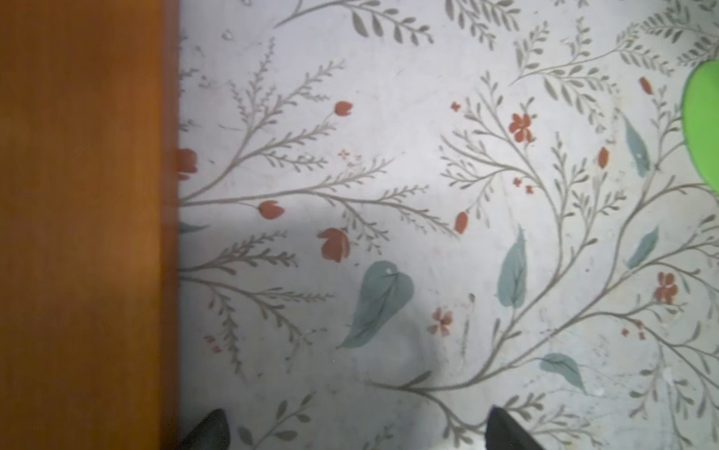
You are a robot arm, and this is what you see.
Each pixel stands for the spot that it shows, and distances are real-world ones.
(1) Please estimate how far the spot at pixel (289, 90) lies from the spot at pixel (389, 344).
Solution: 92 mm
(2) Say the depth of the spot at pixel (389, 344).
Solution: 112 mm
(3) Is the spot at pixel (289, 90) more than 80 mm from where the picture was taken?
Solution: Yes
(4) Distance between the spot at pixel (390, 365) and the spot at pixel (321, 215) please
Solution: 56 mm
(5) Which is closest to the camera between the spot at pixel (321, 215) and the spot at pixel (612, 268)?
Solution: The spot at pixel (321, 215)
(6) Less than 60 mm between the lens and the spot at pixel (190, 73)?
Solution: No
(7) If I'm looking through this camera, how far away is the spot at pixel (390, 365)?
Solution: 111 mm
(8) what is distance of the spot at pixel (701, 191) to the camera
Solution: 171 mm
